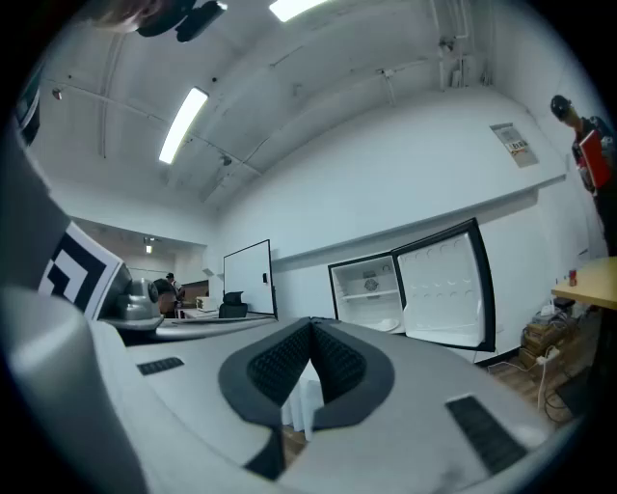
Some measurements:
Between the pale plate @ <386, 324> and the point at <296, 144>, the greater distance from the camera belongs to the point at <296, 144>.
